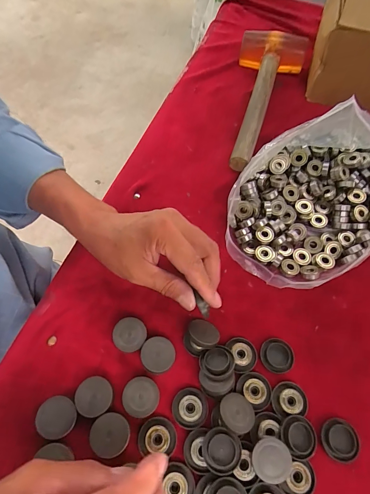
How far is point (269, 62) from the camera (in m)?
0.440
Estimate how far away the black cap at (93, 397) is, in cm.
27.7
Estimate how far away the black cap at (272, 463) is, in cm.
25.5
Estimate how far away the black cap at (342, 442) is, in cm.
27.1
